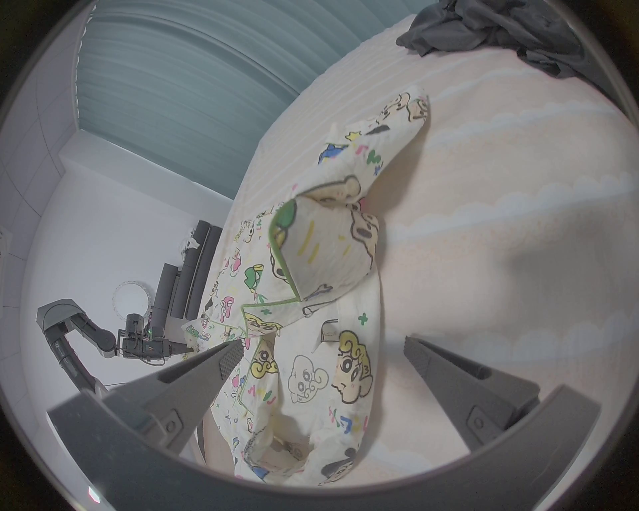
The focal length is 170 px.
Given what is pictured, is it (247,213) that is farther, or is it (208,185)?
(208,185)

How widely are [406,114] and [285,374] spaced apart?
274mm

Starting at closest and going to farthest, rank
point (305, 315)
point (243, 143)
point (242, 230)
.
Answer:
point (305, 315)
point (242, 230)
point (243, 143)

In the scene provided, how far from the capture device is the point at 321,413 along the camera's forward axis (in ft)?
0.336

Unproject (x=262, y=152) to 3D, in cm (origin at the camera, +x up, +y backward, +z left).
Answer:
(49.5, -72.6, 27.4)

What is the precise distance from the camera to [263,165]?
0.563 m

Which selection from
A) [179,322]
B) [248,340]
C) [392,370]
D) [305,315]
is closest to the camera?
[392,370]

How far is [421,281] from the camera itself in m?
0.095

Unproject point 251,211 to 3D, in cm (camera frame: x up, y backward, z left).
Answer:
(11.7, -42.9, 17.9)

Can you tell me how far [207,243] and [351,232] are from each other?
7.510ft

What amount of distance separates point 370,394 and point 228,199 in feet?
8.494

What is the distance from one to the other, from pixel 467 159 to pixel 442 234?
6.4cm

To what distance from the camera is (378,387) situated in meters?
0.088

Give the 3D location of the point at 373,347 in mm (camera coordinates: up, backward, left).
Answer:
(-58, -100, -34)

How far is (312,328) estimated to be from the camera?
13.7 cm

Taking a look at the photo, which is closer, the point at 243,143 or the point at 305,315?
the point at 305,315

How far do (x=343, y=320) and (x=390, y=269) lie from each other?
0.048 metres

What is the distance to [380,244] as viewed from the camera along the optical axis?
0.409 feet

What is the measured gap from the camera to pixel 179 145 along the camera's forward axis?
1.320m

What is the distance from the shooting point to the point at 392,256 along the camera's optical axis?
114 millimetres

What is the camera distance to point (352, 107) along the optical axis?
0.806 feet

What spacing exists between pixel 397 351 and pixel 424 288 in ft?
0.133

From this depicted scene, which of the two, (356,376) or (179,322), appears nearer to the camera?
(356,376)
